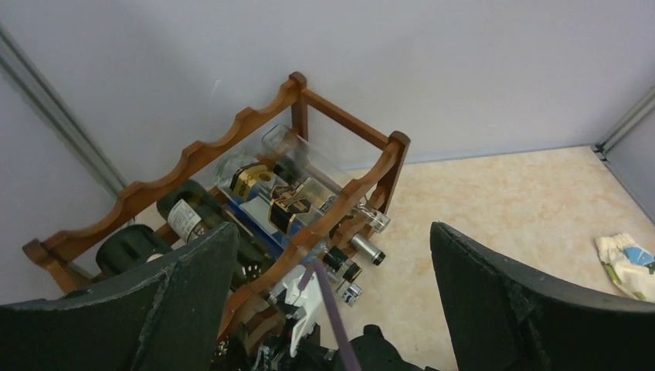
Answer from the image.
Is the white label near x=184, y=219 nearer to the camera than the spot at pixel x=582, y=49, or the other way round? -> The white label near x=184, y=219.
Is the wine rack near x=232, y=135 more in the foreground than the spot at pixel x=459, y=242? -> Nope.
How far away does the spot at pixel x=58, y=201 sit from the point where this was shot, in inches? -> 21.0 in.
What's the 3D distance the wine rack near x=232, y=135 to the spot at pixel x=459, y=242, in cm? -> 44.5 cm.
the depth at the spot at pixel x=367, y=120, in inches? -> 27.2 in.
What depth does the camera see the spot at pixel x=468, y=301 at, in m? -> 0.106 m.
